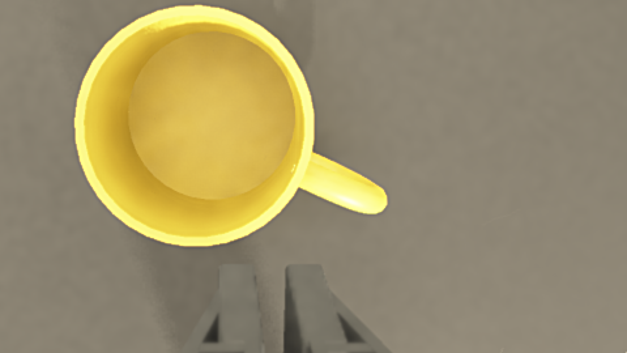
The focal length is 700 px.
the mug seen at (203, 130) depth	314 millimeters
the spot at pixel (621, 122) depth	304 millimeters
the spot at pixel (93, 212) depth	326 millimeters
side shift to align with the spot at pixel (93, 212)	Left: 68 millimeters
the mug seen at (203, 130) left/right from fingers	Left: 16 millimeters
